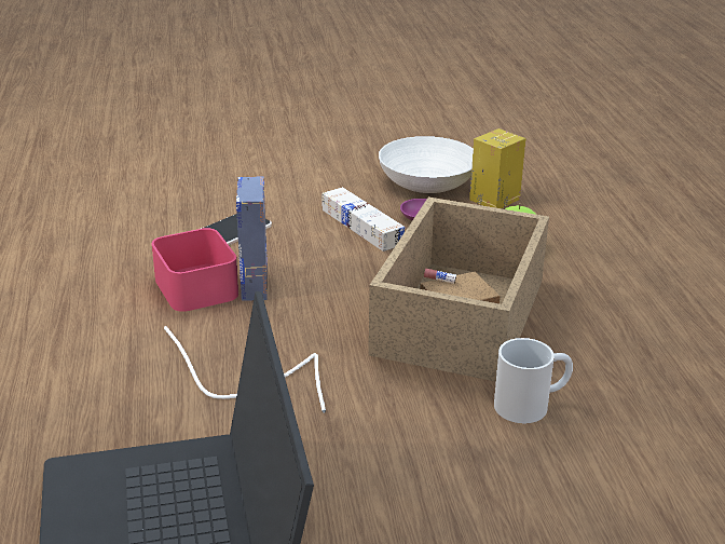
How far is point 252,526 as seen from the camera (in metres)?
1.161

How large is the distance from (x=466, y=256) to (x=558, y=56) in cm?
118.1

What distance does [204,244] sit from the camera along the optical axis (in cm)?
172.1

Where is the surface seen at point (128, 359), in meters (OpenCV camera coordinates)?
(-0.337, 0.127, 1.502)

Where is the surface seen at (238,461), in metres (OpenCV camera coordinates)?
(-0.150, 0.231, 1.267)

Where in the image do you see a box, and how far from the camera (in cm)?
[251,236], 158.9 cm

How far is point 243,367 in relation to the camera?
1283 mm

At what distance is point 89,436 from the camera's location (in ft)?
4.438

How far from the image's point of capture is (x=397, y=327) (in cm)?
147.7

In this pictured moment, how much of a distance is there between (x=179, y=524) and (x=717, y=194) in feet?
4.211

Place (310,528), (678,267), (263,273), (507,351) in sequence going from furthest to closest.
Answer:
(678,267) → (263,273) → (507,351) → (310,528)

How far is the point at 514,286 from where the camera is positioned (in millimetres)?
1459

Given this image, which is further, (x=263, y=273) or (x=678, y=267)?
(x=678, y=267)

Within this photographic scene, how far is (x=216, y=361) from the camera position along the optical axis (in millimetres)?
1502

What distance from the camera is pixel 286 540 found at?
1006mm

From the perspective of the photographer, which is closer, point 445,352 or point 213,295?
point 445,352

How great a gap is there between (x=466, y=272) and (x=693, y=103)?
39.81 inches

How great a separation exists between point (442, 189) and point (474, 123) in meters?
0.404

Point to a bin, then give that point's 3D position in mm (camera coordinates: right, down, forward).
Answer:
(193, 257), at (-280, -24, 1724)
